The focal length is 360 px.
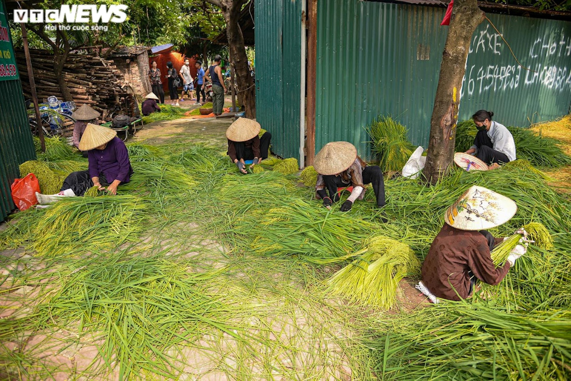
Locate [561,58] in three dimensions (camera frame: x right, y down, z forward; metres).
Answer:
(6.87, -3.29, 8.97)

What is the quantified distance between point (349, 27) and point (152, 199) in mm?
3731

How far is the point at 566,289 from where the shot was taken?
2.61 m

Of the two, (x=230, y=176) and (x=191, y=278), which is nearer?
(x=191, y=278)

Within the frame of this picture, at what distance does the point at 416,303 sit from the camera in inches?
107

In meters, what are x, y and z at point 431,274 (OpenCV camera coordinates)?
(1.07, 0.62, 2.65)

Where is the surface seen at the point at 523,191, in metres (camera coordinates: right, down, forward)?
(2.42, 0.02, 3.68)

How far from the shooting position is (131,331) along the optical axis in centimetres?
237

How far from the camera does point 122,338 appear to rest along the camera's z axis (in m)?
2.28

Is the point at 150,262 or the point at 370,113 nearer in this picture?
the point at 150,262

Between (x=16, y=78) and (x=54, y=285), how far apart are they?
133 inches

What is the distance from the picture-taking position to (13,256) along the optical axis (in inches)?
133

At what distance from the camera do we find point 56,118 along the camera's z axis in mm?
7805

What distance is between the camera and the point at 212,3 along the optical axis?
8539mm

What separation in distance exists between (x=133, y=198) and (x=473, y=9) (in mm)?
4274

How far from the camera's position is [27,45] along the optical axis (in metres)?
5.86

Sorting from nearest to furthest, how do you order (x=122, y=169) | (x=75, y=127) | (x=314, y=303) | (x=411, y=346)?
(x=411, y=346) < (x=314, y=303) < (x=122, y=169) < (x=75, y=127)

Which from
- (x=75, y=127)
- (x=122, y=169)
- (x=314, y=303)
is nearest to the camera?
(x=314, y=303)

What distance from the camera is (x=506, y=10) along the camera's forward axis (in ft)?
24.6

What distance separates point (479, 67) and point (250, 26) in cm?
606

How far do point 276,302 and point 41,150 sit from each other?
568 centimetres

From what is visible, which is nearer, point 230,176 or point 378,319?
point 378,319

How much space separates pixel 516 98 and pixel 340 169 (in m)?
6.98
